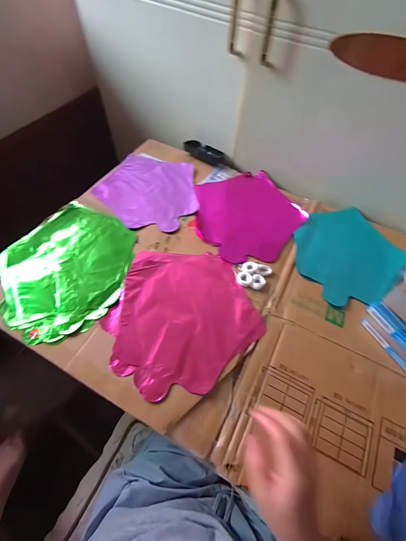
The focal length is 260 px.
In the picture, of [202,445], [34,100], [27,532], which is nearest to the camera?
[202,445]

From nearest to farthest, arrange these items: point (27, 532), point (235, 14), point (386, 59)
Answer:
point (386, 59)
point (235, 14)
point (27, 532)

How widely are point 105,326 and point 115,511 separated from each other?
12.03 inches

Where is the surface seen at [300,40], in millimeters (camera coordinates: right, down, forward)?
(168, -395, 452)

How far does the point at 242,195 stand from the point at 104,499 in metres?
0.66

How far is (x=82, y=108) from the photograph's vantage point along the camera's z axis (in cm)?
87.2

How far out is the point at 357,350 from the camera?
1.468 ft

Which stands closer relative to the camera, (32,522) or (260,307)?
(260,307)

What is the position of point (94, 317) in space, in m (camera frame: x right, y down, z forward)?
(-0.182, 0.079, 0.443)

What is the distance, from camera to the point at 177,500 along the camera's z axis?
439mm

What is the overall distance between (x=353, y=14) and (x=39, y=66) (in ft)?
3.25

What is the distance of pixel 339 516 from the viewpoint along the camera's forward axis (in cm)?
34.1

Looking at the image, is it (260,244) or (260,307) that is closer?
(260,307)

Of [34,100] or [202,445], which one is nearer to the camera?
[202,445]

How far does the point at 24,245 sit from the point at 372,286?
681mm

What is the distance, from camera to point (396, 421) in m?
0.40

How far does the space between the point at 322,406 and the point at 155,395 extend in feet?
0.83

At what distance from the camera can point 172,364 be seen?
0.41m

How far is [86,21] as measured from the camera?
667mm

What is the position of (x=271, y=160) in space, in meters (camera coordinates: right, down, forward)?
(0.173, -0.276, 0.660)

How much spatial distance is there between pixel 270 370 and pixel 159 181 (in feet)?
1.60

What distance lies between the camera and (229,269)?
0.51 meters

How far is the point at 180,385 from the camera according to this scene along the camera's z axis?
0.40m
